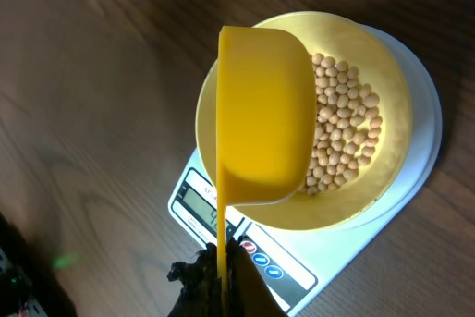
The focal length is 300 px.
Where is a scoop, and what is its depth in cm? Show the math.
Position in the image: (265, 121)
Endpoints: (216, 159), (309, 159)
Size in pixels = 309 - 216 = 93 px
Actual size ≈ 2.9 cm
Depth = focal length * actual size / size in pixels = 300 * 2.9 / 93 = 9.4 cm
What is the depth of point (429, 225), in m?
0.202
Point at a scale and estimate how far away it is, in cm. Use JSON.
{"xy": [300, 259], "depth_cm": 22.8}
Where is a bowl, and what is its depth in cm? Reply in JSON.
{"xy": [331, 35], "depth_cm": 15.8}
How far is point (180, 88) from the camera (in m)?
0.297
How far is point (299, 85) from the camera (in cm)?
8.9
